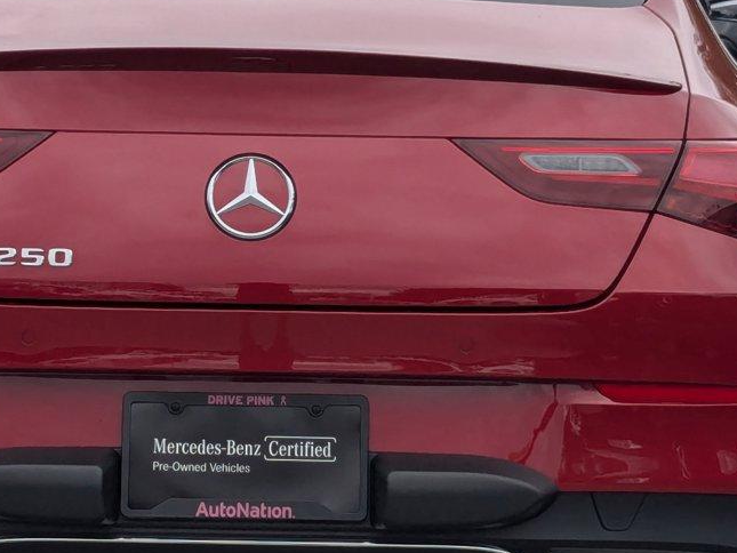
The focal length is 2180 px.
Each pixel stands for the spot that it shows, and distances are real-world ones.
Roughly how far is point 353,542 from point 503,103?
2.14 feet

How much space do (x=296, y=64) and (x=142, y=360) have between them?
0.47m

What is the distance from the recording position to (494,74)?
3105mm

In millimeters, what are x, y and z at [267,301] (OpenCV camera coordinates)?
(-138, 34, 2991)

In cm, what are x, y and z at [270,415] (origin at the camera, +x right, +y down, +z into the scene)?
(-14, 19, 305)

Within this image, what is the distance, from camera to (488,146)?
3063mm

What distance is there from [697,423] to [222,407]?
67 cm

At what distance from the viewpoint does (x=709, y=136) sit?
10.3 feet

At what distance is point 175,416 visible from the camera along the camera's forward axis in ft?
9.97

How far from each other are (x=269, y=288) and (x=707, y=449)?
662 millimetres

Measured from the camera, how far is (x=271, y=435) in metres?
3.05

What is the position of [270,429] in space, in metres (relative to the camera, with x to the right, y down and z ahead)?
(-0.14, 0.21, 3.05)

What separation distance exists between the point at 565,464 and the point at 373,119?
1.80 ft

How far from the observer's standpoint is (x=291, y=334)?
3000 mm

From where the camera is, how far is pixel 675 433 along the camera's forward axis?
3086 mm

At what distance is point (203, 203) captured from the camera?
3.00m

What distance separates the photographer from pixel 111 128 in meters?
3.03

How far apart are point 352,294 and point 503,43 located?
1.53 feet
